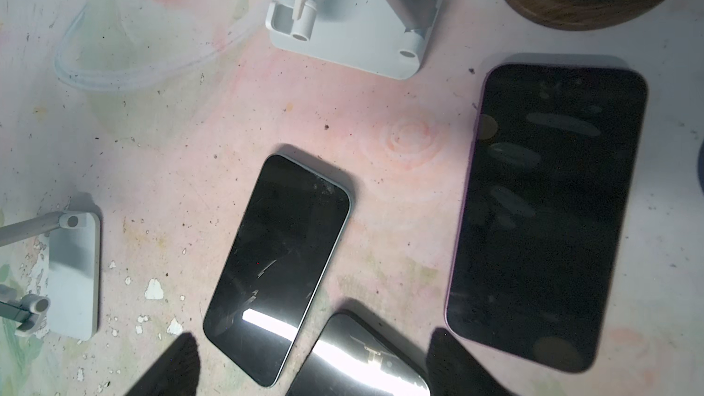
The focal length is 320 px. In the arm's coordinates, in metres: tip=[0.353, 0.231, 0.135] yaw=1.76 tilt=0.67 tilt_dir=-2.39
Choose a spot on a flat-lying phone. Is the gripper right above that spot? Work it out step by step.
Flat-lying phone: at (358, 390)
Going straight down, the gripper lands at: (376, 264)
Error right in the picture ≈ -0.012 m
Error up in the picture ≈ -0.072 m
Picture right, in the arm's axes = (cos(yaw), sin(yaw)) = (cos(1.76), sin(1.76)) = (-0.188, 0.982)
Picture up, in the arm's axes = (-sin(yaw), cos(yaw)) = (-0.982, -0.188)
Move = error right · picture right + error up · picture up = -0.012 · (-0.188, 0.982) + (-0.072) · (-0.982, -0.188) = (0.073, 0.002) m
New position = tip + move = (0.353, 0.231) + (0.073, 0.002) = (0.426, 0.233) m
Length of the move = √(0.073² + 0.002²) = 0.073 m
Lined up (within 0.02 m)? 0.073 ≥ 0.02, so no
